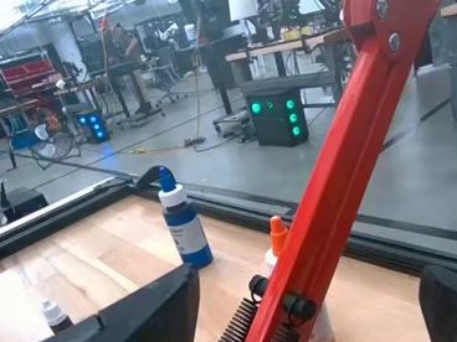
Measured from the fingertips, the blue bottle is 34 centimeters away.
